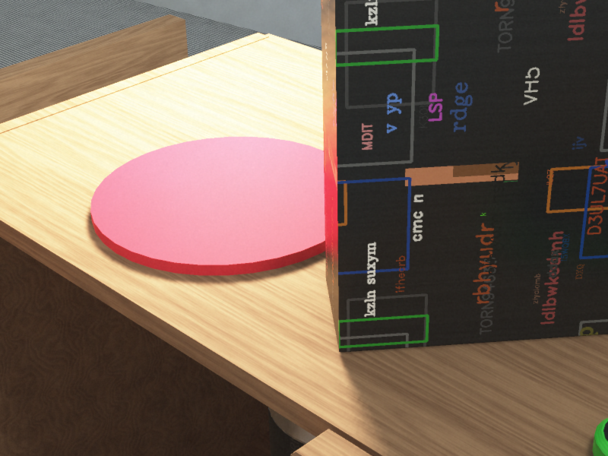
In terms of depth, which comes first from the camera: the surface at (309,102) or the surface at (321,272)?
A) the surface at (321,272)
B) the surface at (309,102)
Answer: A
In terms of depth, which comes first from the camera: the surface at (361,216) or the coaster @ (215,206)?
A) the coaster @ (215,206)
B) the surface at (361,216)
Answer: B
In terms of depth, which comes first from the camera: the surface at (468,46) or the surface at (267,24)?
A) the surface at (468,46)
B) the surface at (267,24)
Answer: A
